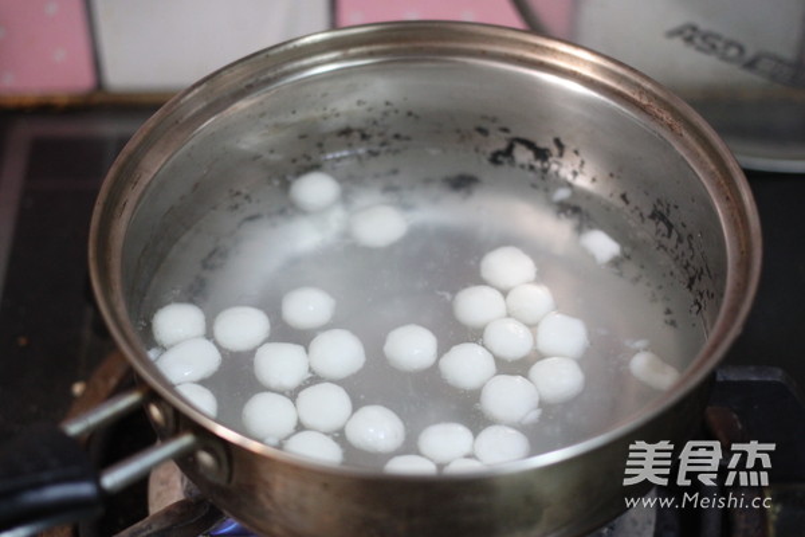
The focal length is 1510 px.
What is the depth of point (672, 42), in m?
0.608
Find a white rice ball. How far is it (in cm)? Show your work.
Pixel: (189, 361)
Edges: (158, 368), (220, 353)
Span in the image = sqrt((220 - 158)^2 + (368 - 353)^2) = 64 px
True span ≈ 2.0 cm
Depth = focal length * true span / span in the image = 1510 * 2.0 / 64 = 47.2 cm
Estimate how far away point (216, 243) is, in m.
0.527
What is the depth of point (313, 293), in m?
0.513
